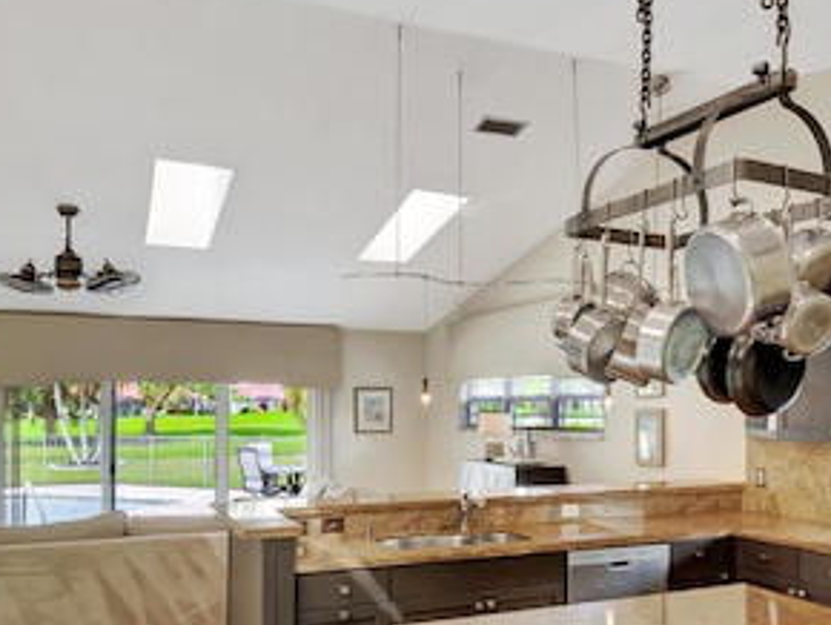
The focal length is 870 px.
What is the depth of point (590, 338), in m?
2.238
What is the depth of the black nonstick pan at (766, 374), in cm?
196.4
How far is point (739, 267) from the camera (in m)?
1.688
